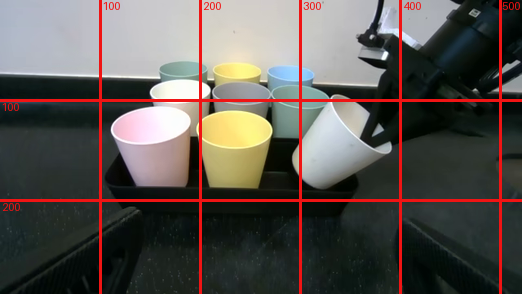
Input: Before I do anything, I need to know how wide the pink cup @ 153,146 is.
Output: Approx. 6.7 centimetres
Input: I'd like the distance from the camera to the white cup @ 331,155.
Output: Approx. 25.0 centimetres
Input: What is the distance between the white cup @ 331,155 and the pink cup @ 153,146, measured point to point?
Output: Approx. 16.5 centimetres
